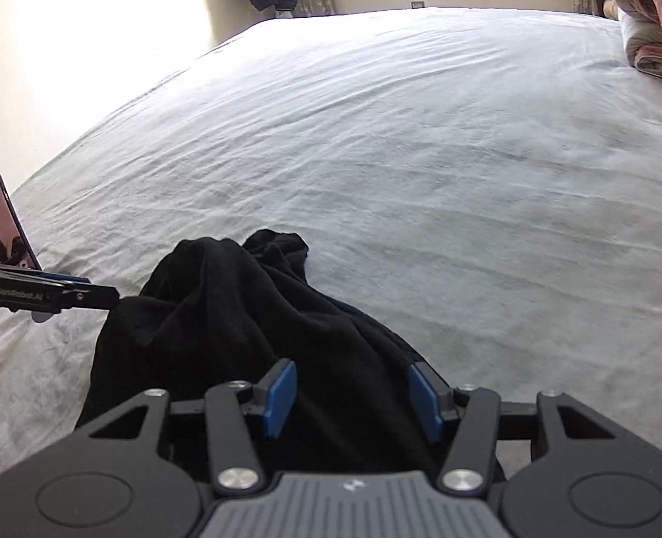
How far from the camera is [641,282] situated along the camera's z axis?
22.6 cm

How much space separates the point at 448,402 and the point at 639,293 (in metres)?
0.241

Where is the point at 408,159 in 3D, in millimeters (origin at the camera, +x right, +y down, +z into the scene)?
(88, -125, 417)

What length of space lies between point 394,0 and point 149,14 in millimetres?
1532

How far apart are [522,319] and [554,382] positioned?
5.4cm

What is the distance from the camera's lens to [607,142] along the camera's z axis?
0.355 meters

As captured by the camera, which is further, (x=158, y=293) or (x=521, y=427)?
(x=158, y=293)

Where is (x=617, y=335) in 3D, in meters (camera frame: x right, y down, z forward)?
(0.197, 0.046, 0.207)

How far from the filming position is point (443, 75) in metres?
0.590

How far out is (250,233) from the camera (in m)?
0.387

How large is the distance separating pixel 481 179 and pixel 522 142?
96 mm

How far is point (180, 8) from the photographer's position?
1.747 meters

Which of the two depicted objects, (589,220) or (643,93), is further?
(643,93)

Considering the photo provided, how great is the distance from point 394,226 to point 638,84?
0.582 metres

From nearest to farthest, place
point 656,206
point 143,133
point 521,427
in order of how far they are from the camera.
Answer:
point 521,427 → point 656,206 → point 143,133

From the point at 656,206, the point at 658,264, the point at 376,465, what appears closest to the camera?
the point at 376,465

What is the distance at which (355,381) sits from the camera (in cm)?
21.8

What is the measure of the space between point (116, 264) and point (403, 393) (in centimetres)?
37.9

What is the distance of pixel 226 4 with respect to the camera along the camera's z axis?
1.963 meters

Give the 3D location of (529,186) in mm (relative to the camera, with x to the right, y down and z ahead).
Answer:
(194, -82, 334)

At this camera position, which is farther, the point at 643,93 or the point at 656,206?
the point at 643,93

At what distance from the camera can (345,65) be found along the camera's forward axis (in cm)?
74.4

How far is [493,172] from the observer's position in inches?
14.32
